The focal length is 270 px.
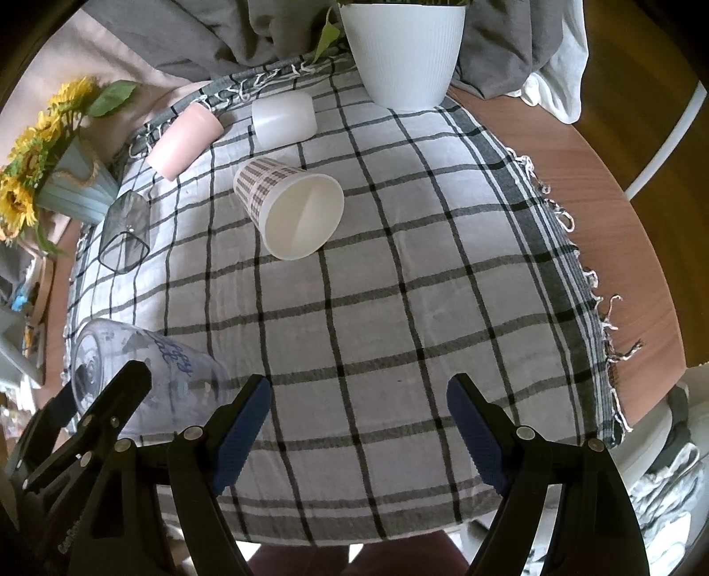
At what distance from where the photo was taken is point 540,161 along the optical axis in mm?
241

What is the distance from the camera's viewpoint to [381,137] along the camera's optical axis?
26.3 cm

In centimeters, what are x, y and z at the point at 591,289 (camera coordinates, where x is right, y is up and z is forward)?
(21.6, 1.3, 18.5)

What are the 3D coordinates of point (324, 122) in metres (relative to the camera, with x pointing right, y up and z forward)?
(-0.042, 0.228, 0.284)

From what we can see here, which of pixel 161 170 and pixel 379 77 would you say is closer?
pixel 379 77

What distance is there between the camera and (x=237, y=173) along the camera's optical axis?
212 mm

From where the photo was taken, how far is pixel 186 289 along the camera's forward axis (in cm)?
23.6

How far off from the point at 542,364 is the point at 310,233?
21.5cm

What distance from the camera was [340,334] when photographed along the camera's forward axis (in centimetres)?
20.6

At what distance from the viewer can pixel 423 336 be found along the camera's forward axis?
0.197 metres

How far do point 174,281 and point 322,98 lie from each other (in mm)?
310

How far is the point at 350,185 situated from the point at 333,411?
0.660 feet

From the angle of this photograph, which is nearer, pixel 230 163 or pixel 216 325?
pixel 216 325

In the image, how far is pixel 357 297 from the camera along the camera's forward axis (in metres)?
0.212

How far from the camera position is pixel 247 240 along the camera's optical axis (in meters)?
0.242

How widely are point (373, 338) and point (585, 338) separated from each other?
7.37 inches

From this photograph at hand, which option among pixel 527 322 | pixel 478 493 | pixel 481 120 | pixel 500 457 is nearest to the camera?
pixel 500 457

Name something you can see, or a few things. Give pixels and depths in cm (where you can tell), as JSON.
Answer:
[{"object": "white plant pot", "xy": [401, 49]}, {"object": "white cup", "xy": [284, 118], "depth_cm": 23.1}, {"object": "round wooden table", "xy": [629, 231]}, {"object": "houndstooth paper cup", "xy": [290, 206], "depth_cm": 18.1}, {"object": "pink cup", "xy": [184, 140], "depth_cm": 25.8}, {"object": "sunflower pot", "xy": [67, 186]}]
